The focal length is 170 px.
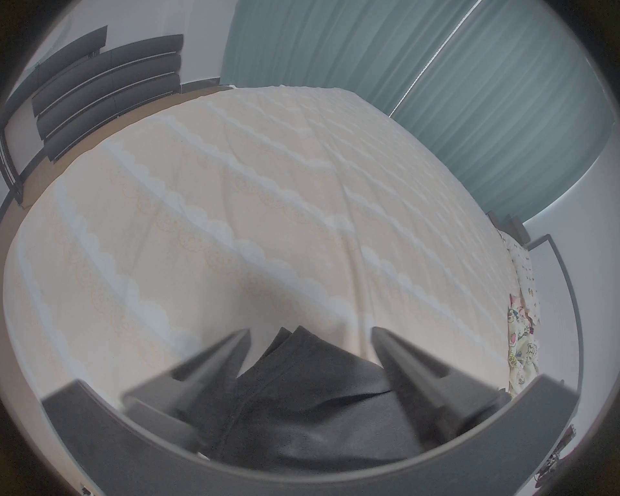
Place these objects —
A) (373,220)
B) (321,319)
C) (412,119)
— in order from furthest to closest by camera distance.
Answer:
(412,119) > (373,220) > (321,319)

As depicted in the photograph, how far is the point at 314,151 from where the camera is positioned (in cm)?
21.3

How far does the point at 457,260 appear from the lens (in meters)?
0.26

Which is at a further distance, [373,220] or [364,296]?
[373,220]

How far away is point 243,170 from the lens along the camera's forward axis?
0.16 m

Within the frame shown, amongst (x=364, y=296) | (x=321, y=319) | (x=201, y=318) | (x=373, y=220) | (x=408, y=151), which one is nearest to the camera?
(x=201, y=318)

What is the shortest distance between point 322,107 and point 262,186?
1.252 ft

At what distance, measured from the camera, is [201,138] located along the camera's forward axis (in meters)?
0.15

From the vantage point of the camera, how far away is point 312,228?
0.508 feet

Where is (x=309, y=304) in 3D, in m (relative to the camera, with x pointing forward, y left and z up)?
(0.119, 0.000, -0.042)

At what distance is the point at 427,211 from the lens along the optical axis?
0.28 metres

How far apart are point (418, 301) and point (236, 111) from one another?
35.9cm

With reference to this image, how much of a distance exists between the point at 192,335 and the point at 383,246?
191 mm

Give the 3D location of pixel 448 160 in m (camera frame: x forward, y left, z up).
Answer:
(1.009, -1.124, 0.703)

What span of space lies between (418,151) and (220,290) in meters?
0.81

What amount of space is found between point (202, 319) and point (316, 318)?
3.01 inches

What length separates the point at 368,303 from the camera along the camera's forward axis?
13.7cm

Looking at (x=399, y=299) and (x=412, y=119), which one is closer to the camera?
(x=399, y=299)

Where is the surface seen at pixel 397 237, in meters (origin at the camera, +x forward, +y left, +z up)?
(0.201, -0.115, 0.014)

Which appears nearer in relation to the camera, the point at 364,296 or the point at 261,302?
the point at 261,302

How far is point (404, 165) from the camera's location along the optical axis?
359 mm

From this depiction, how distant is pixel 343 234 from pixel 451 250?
0.852 feet

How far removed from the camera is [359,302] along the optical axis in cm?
13.5
